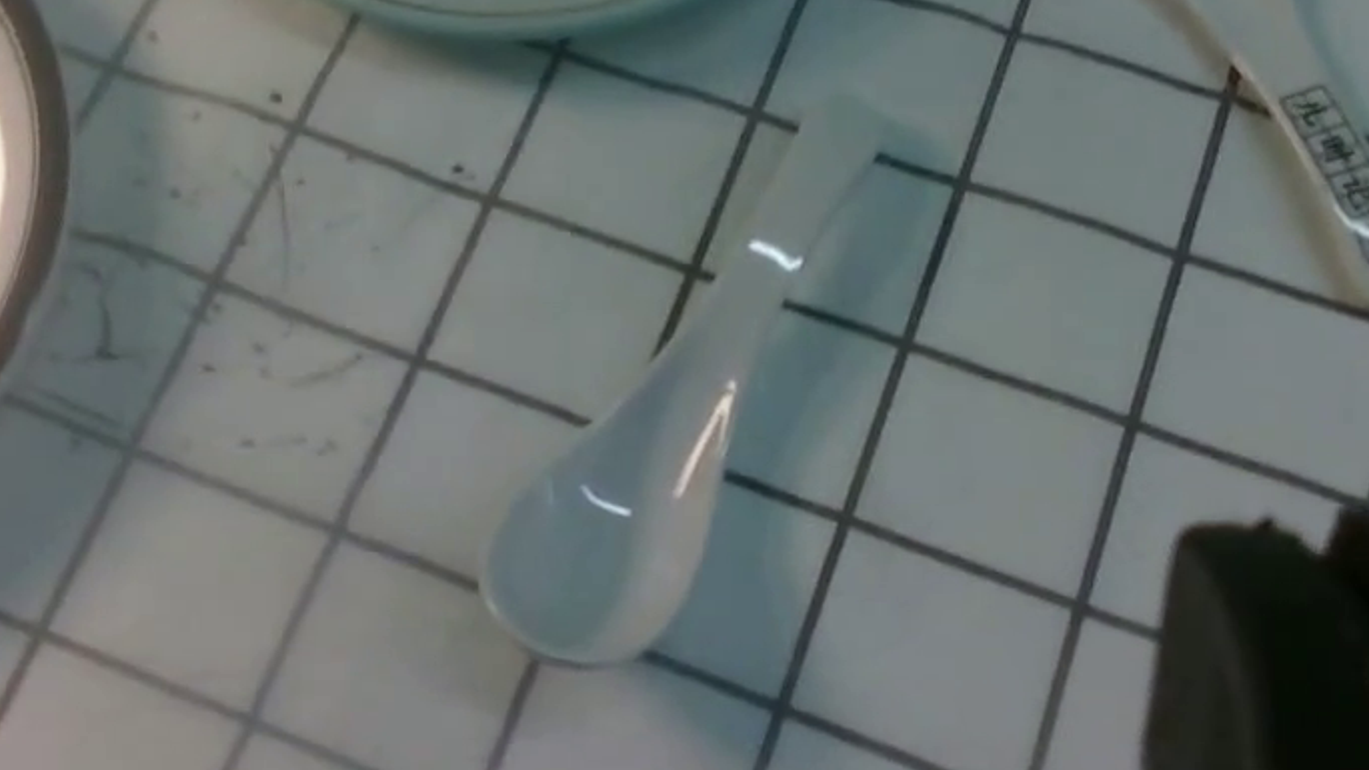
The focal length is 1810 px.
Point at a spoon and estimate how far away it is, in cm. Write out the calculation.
Location: (683, 411)
Endpoints: (542, 656), (838, 102)
Size in pixels = sqrt((838 - 542)^2 + (656 - 102)^2) = 628 px
Actual size ≈ 13.6 cm
Distance = focal length * actual size / size in pixels = 1810 * 13.6 / 628 = 39.2 cm
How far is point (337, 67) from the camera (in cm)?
42.0
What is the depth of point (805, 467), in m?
0.376
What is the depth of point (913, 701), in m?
0.355
